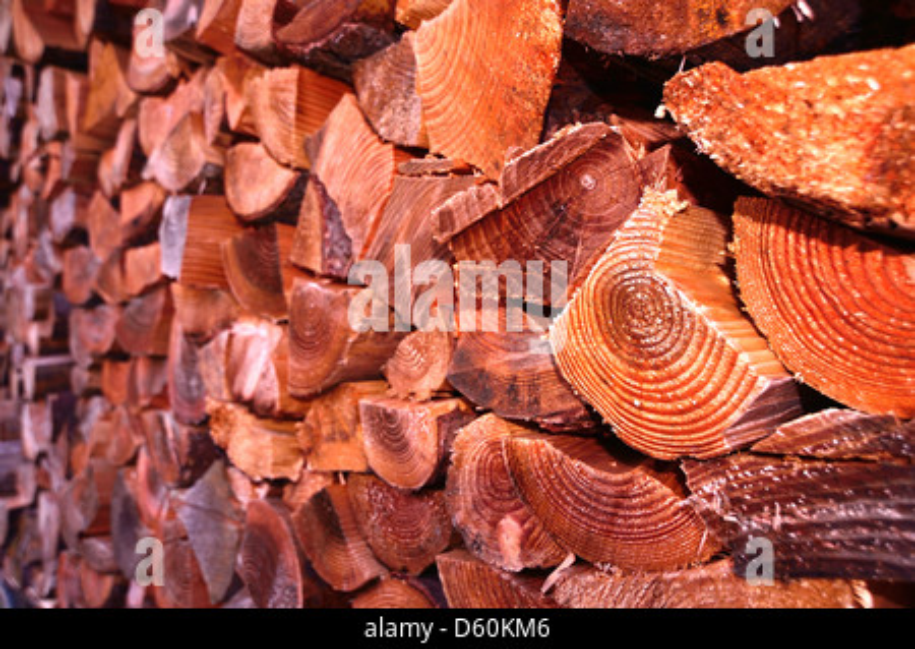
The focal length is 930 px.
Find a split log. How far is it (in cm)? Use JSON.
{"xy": [696, 588], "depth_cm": 49.7}
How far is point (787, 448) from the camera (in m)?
0.45
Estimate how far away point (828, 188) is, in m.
0.41
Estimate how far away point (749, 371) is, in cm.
44.3
